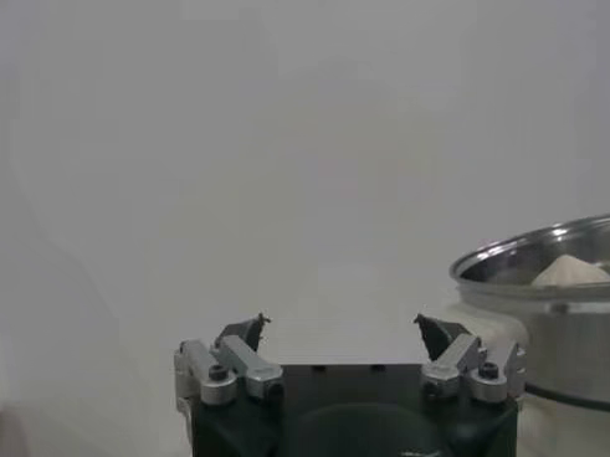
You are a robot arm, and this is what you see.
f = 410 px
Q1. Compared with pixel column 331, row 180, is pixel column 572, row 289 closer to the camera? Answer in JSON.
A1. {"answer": true}

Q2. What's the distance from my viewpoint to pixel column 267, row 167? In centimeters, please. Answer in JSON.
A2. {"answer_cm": 63.9}

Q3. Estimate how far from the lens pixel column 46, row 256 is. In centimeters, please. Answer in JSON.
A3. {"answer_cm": 63.2}

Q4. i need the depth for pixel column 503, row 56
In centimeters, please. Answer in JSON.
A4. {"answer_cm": 64.6}

